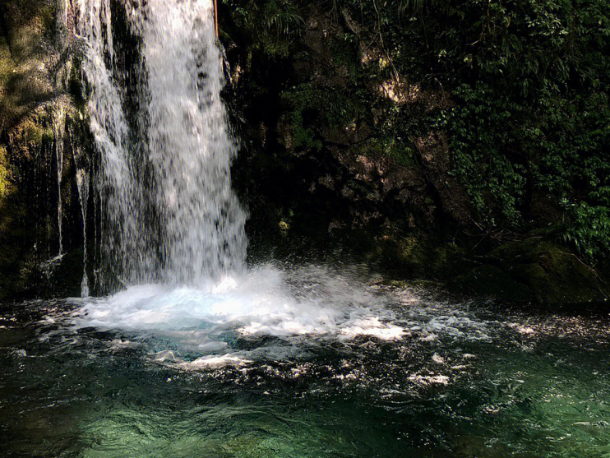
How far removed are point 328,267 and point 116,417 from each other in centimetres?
405

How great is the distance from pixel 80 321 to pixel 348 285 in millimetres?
3369

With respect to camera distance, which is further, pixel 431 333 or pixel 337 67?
pixel 337 67

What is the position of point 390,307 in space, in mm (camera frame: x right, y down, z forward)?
(1082, 979, 6468)

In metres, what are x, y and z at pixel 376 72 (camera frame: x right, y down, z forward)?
(1.15, -2.48, 8.25)

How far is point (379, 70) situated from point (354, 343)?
15.5 feet

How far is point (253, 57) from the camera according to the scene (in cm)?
800

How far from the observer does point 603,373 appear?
4.83m

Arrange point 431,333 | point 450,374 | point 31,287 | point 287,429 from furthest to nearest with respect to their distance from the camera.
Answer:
point 31,287
point 431,333
point 450,374
point 287,429

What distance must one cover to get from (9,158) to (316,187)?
4101 millimetres

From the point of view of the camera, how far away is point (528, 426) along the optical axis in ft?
13.0

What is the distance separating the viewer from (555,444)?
3.73 m

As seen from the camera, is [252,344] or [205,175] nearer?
[252,344]

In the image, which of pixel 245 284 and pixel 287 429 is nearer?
pixel 287 429

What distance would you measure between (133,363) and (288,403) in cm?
166

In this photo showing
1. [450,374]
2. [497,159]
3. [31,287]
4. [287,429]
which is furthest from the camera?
[497,159]

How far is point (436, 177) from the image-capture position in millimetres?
8048

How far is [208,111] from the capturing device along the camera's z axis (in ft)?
25.8

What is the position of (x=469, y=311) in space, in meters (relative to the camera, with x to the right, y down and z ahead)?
(2.03, 1.02, 6.35)

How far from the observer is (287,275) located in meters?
7.48

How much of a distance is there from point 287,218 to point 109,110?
9.55ft

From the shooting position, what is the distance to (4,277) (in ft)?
21.8

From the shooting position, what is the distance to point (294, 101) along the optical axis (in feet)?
26.5
